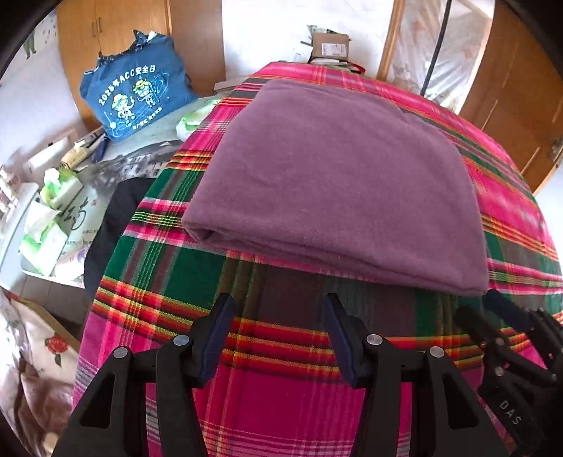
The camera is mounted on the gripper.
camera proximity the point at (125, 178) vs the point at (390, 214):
point at (390, 214)
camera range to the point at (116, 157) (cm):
38.7
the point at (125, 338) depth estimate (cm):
10.7
